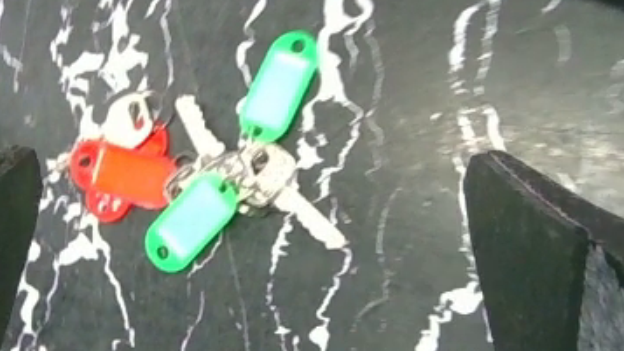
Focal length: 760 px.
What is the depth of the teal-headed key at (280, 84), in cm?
31.6
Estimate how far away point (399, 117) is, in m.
0.298
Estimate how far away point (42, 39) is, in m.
0.357
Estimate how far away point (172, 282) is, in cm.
31.1
